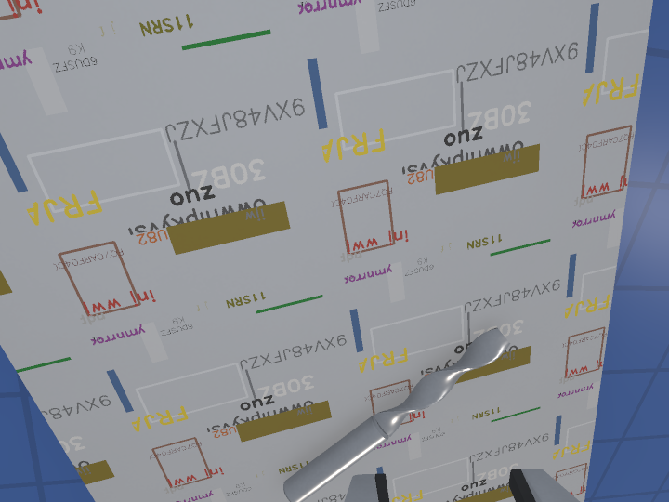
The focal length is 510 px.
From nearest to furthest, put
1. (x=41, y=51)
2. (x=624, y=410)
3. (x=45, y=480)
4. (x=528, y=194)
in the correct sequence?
1. (x=41, y=51)
2. (x=528, y=194)
3. (x=45, y=480)
4. (x=624, y=410)

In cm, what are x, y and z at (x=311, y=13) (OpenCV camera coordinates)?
(-0.4, -4.5, 9.6)

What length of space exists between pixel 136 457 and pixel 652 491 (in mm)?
208

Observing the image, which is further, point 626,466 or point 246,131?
point 626,466

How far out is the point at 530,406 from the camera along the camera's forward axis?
159 millimetres

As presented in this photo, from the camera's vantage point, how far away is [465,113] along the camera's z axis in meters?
0.111

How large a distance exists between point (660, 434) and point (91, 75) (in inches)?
8.82

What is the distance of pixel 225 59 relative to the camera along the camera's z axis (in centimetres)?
9.6

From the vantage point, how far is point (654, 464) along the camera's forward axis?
20.5 cm

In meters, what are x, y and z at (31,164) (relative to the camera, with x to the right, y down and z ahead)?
(-0.058, -0.017, 0.098)

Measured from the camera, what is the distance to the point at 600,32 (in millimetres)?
109

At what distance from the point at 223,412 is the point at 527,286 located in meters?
0.088

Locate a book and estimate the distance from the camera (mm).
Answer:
[313, 234], 117 mm

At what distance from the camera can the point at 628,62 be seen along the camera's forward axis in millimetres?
113

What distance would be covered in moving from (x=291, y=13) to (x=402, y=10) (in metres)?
0.022

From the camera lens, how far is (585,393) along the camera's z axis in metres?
0.162

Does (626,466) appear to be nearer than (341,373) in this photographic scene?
No

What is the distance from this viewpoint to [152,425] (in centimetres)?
13.2
